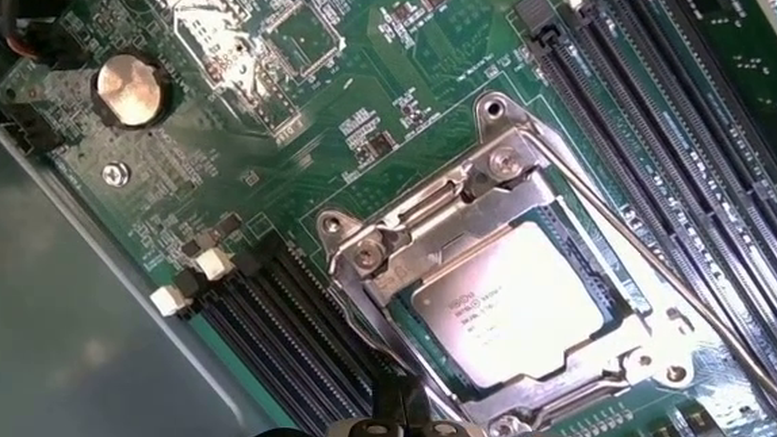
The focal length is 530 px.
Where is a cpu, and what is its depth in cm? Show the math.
Pixel: (521, 303)
Edge pixels: (449, 356), (571, 265)
Size in the image = √((571 - 449)² + (356 - 265)²) = 152 px
Physical size ≈ 4.3 cm
Distance = focal length × physical size / size in the image = 530 × 4.3 / 152 = 15.0 cm
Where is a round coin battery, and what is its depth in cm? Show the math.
Pixel: (130, 89)
Edge pixels: (125, 128), (135, 54)
Size in the image = √((135 - 125)² + (128 - 54)²) = 75 px
Physical size ≈ 2.1 cm
Distance = focal length × physical size / size in the image = 530 × 2.1 / 75 = 14.8 cm
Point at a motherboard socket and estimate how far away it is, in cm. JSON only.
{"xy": [372, 253], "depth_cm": 15.4}
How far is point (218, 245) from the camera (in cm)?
16.8
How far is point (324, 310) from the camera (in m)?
0.165
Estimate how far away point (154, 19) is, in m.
0.149
